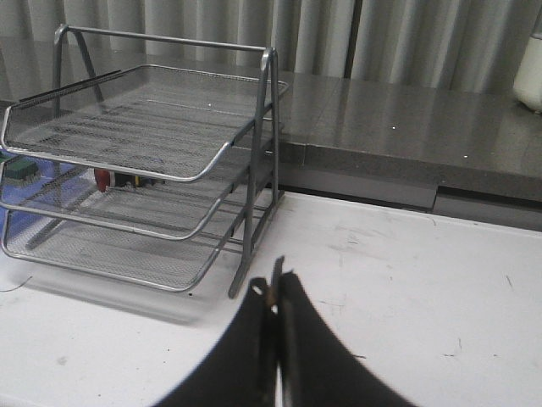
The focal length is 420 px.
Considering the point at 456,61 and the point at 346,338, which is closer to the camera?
the point at 346,338

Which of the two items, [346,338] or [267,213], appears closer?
[346,338]

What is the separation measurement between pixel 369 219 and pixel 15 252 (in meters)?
0.495

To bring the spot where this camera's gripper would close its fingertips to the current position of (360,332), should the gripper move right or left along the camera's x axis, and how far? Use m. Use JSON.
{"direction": "right", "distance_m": 0.097}

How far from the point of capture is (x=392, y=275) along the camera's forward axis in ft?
1.809

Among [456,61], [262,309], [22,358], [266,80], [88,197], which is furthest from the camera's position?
[456,61]

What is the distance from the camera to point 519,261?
0.600 metres

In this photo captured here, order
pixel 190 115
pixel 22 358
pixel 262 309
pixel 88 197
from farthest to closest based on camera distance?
1. pixel 88 197
2. pixel 190 115
3. pixel 22 358
4. pixel 262 309

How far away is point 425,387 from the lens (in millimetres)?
401

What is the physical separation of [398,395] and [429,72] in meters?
1.325

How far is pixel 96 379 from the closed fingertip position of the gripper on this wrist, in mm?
341

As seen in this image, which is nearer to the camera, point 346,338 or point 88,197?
point 346,338

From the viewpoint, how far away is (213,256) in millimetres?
449

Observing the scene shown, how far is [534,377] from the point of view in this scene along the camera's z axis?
41.7 cm

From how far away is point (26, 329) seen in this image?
0.431 metres

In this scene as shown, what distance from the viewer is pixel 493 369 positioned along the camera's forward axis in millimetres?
425

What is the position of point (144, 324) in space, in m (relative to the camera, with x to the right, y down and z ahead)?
(-0.133, 0.139, 0.448)

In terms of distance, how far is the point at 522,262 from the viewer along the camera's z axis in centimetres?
59.8

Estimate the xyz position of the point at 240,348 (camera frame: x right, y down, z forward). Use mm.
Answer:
(-5, 29, 78)

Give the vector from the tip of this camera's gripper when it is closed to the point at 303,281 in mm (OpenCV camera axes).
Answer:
(42, 79, 413)

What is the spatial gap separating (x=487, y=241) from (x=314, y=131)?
1.105 feet

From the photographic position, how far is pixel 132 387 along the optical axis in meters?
0.380

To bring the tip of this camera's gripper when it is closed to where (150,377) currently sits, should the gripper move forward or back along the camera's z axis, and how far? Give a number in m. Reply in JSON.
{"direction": "forward", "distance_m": 0.273}

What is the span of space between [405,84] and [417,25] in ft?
0.537

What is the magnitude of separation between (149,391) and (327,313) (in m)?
0.207

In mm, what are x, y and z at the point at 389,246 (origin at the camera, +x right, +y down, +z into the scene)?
(177, 77, 612)

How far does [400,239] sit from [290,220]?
0.551 feet
